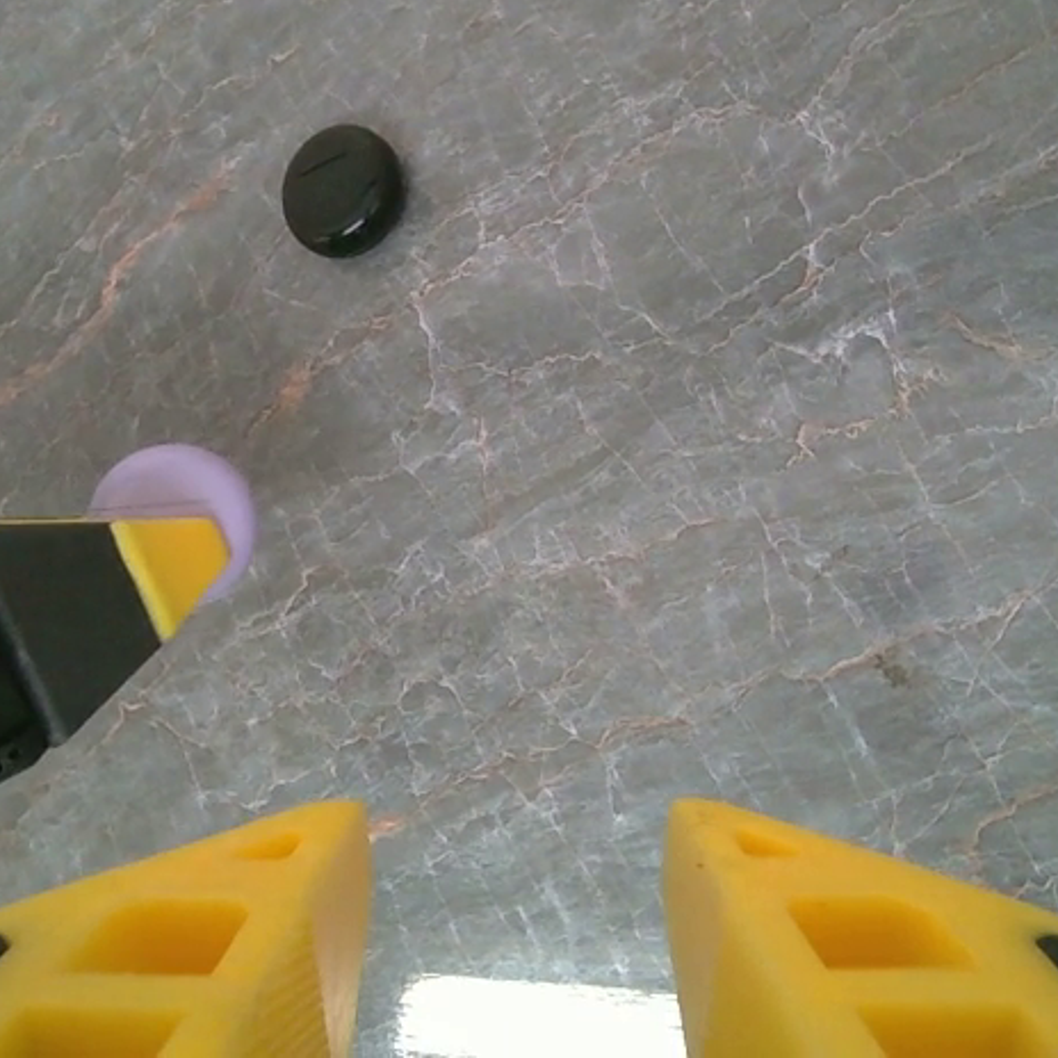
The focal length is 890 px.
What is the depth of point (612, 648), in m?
0.292
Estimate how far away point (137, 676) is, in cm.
36.9
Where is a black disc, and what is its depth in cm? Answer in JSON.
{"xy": [345, 178], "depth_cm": 32.6}
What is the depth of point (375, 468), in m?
0.333
